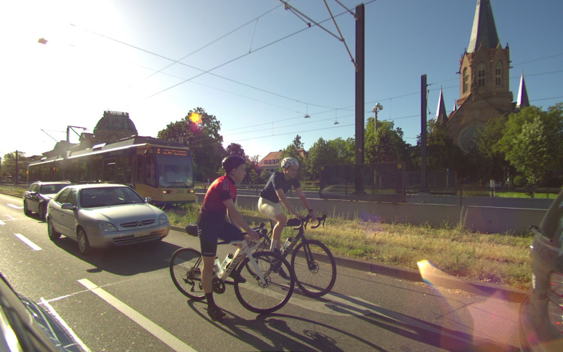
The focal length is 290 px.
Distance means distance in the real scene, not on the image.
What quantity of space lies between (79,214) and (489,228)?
9.64 m

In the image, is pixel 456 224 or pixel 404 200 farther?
pixel 404 200

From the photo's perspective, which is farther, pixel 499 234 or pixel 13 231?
pixel 13 231

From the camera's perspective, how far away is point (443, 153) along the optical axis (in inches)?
2361

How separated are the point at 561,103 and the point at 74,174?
66.5m

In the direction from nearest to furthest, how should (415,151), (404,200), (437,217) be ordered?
(437,217), (404,200), (415,151)

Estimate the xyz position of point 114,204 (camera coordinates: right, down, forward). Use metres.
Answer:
(-3.99, 0.70, 7.19)

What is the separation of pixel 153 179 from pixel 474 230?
12.7 meters

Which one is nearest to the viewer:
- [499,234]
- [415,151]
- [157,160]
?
[499,234]

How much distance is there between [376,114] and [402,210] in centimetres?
3521

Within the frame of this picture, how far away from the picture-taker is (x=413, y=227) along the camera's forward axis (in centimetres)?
848

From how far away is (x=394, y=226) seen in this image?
8387 mm

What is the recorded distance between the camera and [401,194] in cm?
877

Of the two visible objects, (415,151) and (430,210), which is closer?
(430,210)

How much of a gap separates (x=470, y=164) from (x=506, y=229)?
61.6 meters

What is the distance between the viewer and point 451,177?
1528cm

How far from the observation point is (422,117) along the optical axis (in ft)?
52.5

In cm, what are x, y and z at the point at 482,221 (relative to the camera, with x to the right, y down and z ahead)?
(531, 115, 755)

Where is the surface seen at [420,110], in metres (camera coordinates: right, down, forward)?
(7.88, -3.45, 16.09)

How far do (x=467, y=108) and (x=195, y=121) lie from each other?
2799 inches

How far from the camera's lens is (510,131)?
4949 cm

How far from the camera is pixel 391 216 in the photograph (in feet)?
29.9

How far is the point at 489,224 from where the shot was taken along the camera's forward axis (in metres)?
7.47
